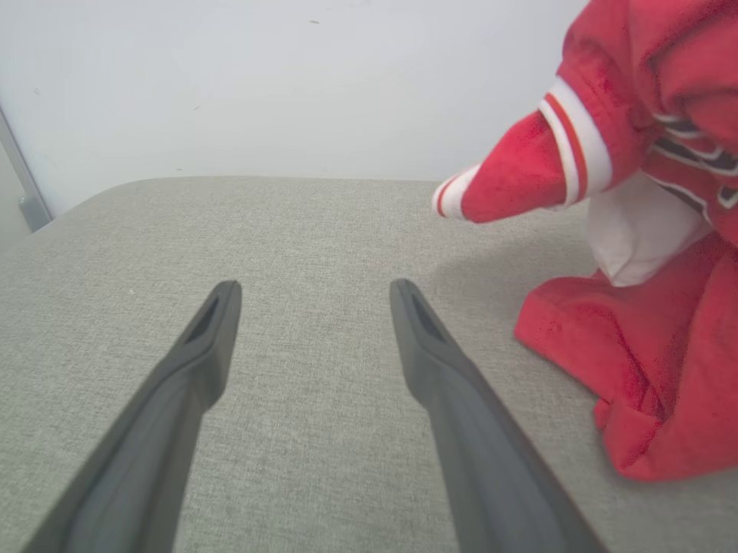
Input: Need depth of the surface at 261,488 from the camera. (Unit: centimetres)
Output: Measured from the camera, the surface at 261,488 is 17.0 cm away.
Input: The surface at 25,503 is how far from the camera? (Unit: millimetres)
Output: The depth of the surface at 25,503 is 156 mm.
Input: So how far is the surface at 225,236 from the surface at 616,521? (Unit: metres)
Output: distance from the surface at 225,236 to the surface at 616,521 is roughly 0.319 m
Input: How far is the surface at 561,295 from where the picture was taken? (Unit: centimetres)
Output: From where the picture was taken, the surface at 561,295 is about 22.2 cm away.
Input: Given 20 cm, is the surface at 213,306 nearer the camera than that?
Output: Yep.
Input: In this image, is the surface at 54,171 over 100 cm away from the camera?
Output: Nope.
